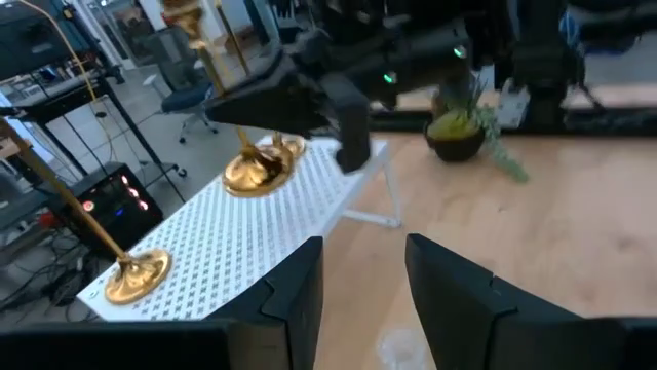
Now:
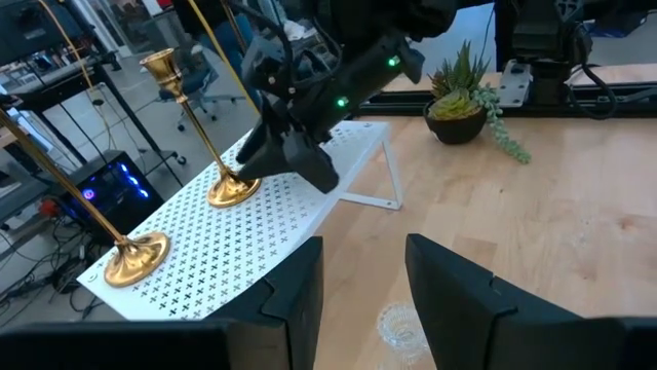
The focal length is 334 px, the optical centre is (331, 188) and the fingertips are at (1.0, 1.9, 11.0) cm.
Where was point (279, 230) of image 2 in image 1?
[280, 251]
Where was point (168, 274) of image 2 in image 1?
[169, 292]
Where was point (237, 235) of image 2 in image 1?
[238, 254]
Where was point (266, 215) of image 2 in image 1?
[267, 234]
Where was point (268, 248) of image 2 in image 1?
[268, 267]
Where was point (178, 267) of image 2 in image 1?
[178, 285]
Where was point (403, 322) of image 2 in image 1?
[402, 343]
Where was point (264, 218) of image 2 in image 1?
[264, 237]
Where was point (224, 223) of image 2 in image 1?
[225, 241]
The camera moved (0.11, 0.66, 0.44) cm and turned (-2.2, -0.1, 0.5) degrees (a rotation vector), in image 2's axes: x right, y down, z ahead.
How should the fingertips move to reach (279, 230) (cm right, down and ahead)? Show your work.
Match in image 1: (280, 251)
Lens distortion: small
Without the rotation = (280, 251) rotated by (2.2, 0.1, -0.5) degrees = (281, 238)
Shift in y = 238 - 230 = 8 px, too small to triangulate
Estimated depth ~ 30.6 cm
Right of the camera = (x - centre x) * depth / focal length = (279 - 331) * 30.6 / 334 = -4.8 cm
Down from the camera = (y - centre y) * depth / focal length = (230 - 188) * 30.6 / 334 = 3.8 cm
Offset = (right, down, depth) - fingertips = (-4.8, 3.8, 30.6) - (1.0, 1.9, 11.0) = (-5.8, 1.9, 19.6) cm
Between the fingers? no
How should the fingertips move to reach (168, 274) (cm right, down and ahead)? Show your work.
Match in image 1: (169, 292)
Lens distortion: small
Without the rotation = (169, 292) rotated by (2.2, 0.1, -0.5) degrees = (172, 279)
Shift in y = 279 - 274 = 5 px, too small to triangulate
Estimated depth ~ 30.5 cm
Right of the camera ~ -15.0 cm
Down from the camera ~ 8.0 cm
Offset = (right, down, depth) - fingertips = (-15.0, 8.0, 30.5) - (1.0, 1.9, 11.0) = (-16.0, 6.1, 19.5) cm
Between the fingers? no
